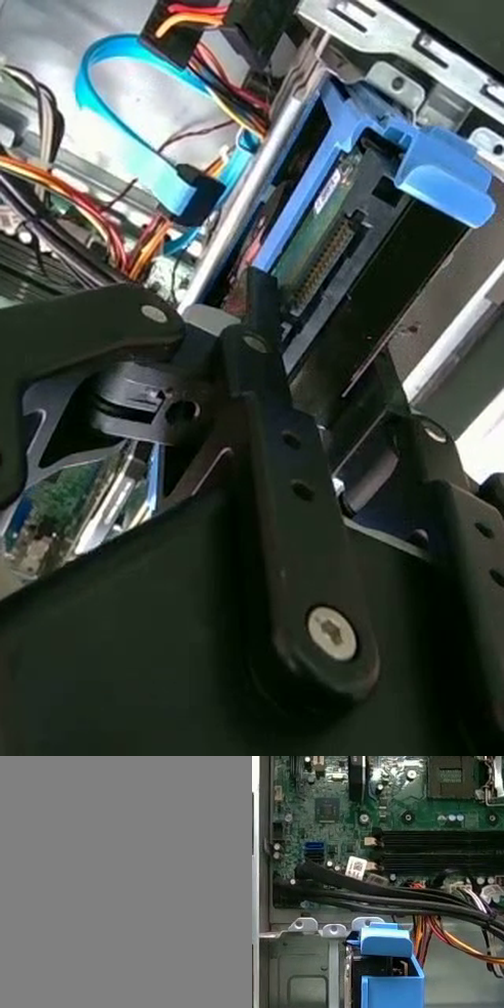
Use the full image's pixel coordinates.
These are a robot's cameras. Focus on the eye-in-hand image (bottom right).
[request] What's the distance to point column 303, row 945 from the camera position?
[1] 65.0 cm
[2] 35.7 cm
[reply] 2
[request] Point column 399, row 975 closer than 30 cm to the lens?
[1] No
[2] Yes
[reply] 2
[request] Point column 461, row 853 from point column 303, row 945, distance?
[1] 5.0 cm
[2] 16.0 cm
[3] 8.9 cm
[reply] 2
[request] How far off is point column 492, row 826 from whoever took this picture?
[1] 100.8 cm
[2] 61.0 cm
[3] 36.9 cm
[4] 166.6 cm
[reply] 3
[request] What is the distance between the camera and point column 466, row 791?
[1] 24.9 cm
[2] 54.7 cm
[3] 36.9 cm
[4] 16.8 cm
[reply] 3
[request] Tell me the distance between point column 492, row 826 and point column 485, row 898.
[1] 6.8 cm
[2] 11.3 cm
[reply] 1
